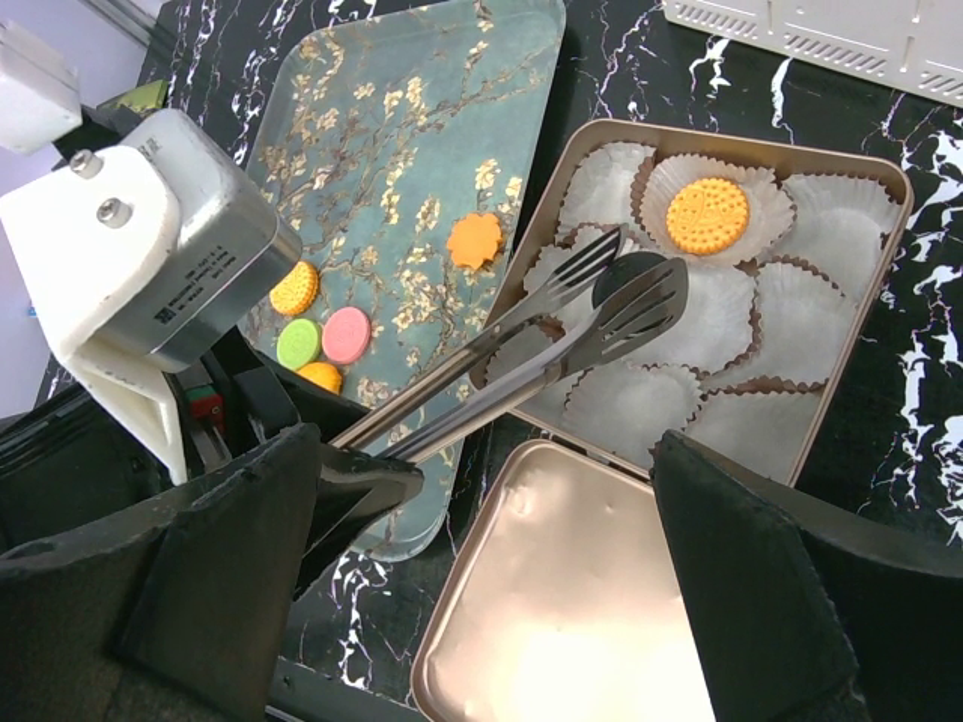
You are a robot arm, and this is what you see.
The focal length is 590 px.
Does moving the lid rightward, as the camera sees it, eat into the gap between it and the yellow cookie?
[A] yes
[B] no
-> A
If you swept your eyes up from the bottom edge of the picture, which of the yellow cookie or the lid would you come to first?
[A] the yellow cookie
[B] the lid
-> B
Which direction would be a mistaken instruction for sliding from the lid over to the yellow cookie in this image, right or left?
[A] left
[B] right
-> A
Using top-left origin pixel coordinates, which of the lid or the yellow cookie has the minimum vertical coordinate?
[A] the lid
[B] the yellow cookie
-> B
